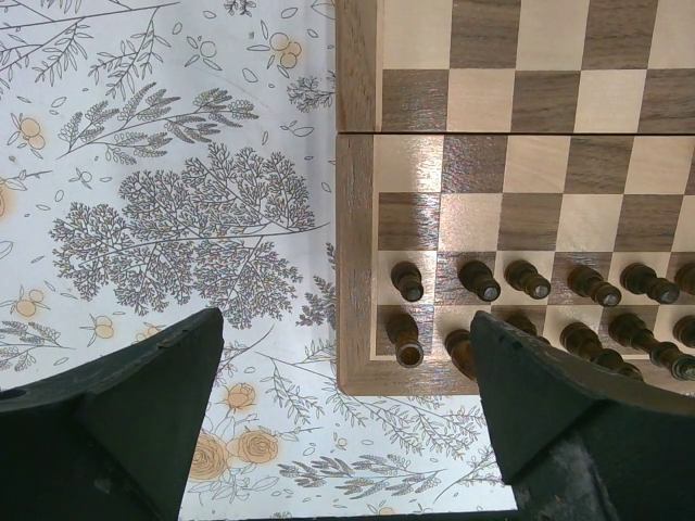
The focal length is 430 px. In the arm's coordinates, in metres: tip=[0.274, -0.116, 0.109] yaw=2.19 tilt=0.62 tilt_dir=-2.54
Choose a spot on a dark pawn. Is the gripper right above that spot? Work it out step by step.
Dark pawn: pixel (476, 277)
Spot straight below the gripper: (343, 267)
Offset right in the picture ~ 0.065 m
Offset up in the picture ~ -0.001 m
Picture right, in the arm's axes = (cos(yaw), sin(yaw)) = (cos(2.19), sin(2.19)) = (-0.580, 0.814)
Picture up, in the arm's axes = (-sin(yaw), cos(yaw)) = (-0.814, -0.580)
Move = offset right * picture right + offset up * picture up = 0.065 * (-0.580, 0.814) + (-0.001) * (-0.814, -0.580) = (-0.037, 0.053) m
Goal = tip + move = (0.274, -0.116) + (-0.037, 0.053) = (0.237, -0.063) m
Length of the move = sqrt((-0.037)**2 + 0.053**2) = 0.065 m
Lined up (within 0.02 m)? 0.065 >= 0.02, so no
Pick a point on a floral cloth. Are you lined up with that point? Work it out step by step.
Floral cloth: pixel (167, 162)
Spot straight below the gripper: (343, 267)
Offset right in the picture ~ -0.097 m
Offset up in the picture ~ 0.052 m
Picture right, in the arm's axes = (cos(yaw), sin(yaw)) = (cos(2.19), sin(2.19)) = (-0.580, 0.814)
Picture up, in the arm's axes = (-sin(yaw), cos(yaw)) = (-0.814, -0.580)
Move = offset right * picture right + offset up * picture up = -0.097 * (-0.580, 0.814) + 0.052 * (-0.814, -0.580) = (0.014, -0.109) m
Goal = tip + move = (0.274, -0.116) + (0.014, -0.109) = (0.288, -0.225) m
Length of the move = sqrt(0.014**2 + (-0.109)**2) = 0.110 m
Lined up (within 0.02 m)? 0.110 >= 0.02, so no
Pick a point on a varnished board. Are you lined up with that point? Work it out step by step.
Varnished board: pixel (436, 65)
Spot straight below the gripper: (343, 267)
Offset right in the picture ~ 0.042 m
Offset up in the picture ~ 0.098 m
Picture right, in the arm's axes = (cos(yaw), sin(yaw)) = (cos(2.19), sin(2.19)) = (-0.580, 0.814)
Picture up, in the arm's axes = (-sin(yaw), cos(yaw)) = (-0.814, -0.580)
Move = offset right * picture right + offset up * picture up = 0.042 * (-0.580, 0.814) + 0.098 * (-0.814, -0.580) = (-0.104, -0.023) m
Goal = tip + move = (0.274, -0.116) + (-0.104, -0.023) = (0.170, -0.139) m
Length of the move = sqrt((-0.104)**2 + (-0.023)**2) = 0.107 m
Lined up (within 0.02 m)? 0.107 >= 0.02, so no
